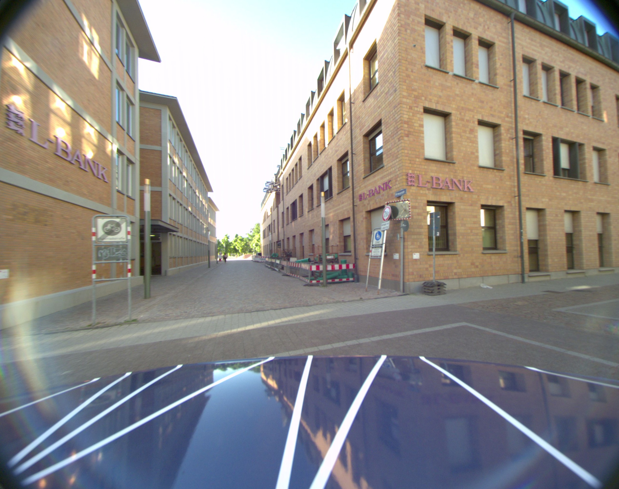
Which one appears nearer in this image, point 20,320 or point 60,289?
point 20,320

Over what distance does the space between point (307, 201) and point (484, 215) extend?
12715 mm

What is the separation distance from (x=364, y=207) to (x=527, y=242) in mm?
7721

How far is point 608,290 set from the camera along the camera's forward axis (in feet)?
27.8

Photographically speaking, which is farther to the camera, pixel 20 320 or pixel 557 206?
pixel 557 206

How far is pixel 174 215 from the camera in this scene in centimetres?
1920

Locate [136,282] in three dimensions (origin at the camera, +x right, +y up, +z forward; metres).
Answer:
(-9.14, -1.85, 11.43)

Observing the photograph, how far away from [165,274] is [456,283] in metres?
18.8

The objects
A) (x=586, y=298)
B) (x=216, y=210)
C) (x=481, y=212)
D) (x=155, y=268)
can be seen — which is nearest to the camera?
(x=586, y=298)

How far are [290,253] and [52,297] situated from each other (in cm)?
1717

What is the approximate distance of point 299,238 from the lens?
2222 cm

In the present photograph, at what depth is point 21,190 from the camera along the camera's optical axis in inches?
219

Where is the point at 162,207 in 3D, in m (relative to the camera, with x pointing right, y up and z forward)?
(-11.39, 3.05, 16.77)

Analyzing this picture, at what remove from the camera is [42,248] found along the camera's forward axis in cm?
622

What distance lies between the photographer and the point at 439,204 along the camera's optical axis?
346 inches

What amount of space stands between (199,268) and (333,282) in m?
19.3

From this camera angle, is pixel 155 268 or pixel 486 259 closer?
pixel 486 259

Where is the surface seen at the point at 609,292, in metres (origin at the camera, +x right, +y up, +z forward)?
(11.03, -1.68, 8.03)

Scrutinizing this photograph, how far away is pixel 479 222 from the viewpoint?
30.4 ft

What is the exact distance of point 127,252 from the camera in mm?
11365

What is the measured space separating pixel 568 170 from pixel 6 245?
23.1 m

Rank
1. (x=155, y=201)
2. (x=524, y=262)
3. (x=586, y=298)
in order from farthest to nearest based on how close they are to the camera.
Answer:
(x=155, y=201)
(x=524, y=262)
(x=586, y=298)

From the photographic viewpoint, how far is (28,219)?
580 centimetres
